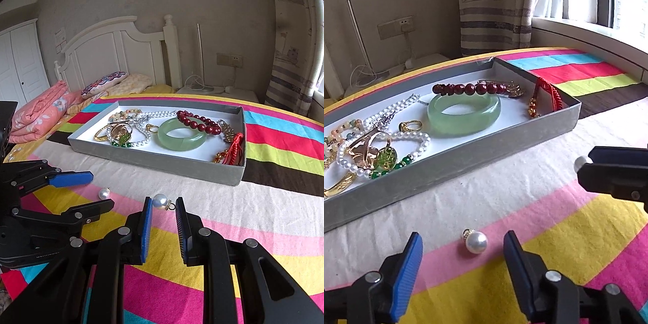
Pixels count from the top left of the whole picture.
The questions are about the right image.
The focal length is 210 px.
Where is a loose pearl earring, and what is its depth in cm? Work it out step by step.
Position in the image: (476, 242)
Opposite edges: (470, 252), (477, 230)
Size in the image = √((477 - 470)² + (252 - 230)²) = 23 px
Real size ≈ 1.4 cm
Distance from the camera = focal length × real size / size in the image = 210 × 1.4 / 23 = 12.8 cm
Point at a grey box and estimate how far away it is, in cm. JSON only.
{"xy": [430, 183], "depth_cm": 16.1}
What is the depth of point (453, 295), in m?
0.112
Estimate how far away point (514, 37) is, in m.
0.548
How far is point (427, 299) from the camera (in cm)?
11.2
